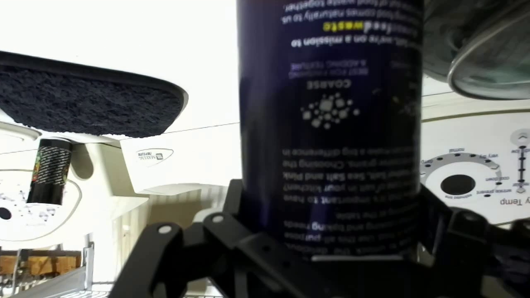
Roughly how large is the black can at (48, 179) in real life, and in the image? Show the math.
Actual size ≈ 9.5 cm
Edge pixels: (44, 203), (57, 138)
Apparent size = √((57 − 44)² + (203 − 138)²) = 66 px
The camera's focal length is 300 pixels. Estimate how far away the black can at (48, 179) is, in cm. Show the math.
Distance = focal length × actual size / apparent size = 300 × 9.5 / 66 = 43.2 cm
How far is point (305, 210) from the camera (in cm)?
11.1
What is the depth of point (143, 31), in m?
0.202
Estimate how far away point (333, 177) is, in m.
0.108
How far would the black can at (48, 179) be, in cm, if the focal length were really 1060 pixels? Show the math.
Distance = focal length × actual size / apparent size = 1060 × 9.5 / 66 = 152.6 cm
